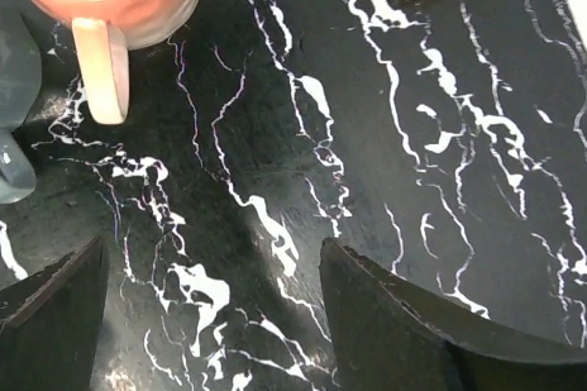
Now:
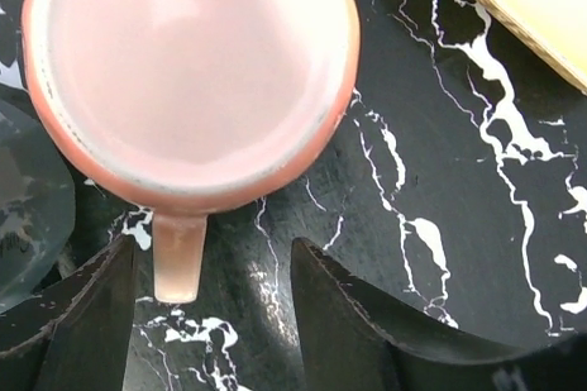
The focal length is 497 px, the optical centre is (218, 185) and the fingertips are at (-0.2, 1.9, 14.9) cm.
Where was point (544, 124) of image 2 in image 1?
out of view
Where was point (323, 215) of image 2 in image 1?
[229, 74]
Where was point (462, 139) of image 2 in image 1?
[335, 12]
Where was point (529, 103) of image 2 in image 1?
out of view
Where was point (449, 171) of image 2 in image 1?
[327, 37]
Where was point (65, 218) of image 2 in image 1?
[32, 76]
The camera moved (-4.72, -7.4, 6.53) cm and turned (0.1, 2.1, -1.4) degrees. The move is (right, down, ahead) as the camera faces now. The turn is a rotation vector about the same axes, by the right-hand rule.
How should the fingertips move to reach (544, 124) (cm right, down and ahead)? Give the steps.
Match in image 1: out of view, so can't triangulate
Estimated depth: about 21.2 cm
Right of the camera: about 14.1 cm
Down from the camera: about -2.6 cm
From the fingertips = (right, down, depth) - fingertips = (14.1, -2.6, 21.2) - (-0.2, 1.9, 14.9) = (14.3, -4.5, 6.3) cm
Is that point where the fingertips would close? no
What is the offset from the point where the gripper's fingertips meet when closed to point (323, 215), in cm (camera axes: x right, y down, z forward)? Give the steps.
Match in image 1: (229, 74)
Lens distortion: small
With the camera's turn undone = (229, 74) rotated by (-0.1, -2.1, 1.4) degrees = (213, 75)
Parallax in y = 75 - 215 = -140 px
Pixels from centre = 75 - 185 = -110 px
Depth = (focal length * move down - pixels from centre * move ahead) / parallax = (497 * (-7.4) - (-110) * 6.53) / (-140) = (-3677.8 - (-718.3)) / (-140) = -2959.5 / (-140) = 21.1 cm
Right of the camera = (x - centre x) * depth / focal length = (323 - 218) * 21.1 / 497 = 4.5 cm
Down from the camera = (y - centre y) * depth / focal length = (215 - 185) * 21.1 / 497 = 1.3 cm
From the fingertips = (right, down, depth) - fingertips = (4.5, 1.3, 21.1) - (-0.2, 1.9, 14.9) = (4.7, -0.6, 6.2) cm
Is that point where the fingertips would close? no
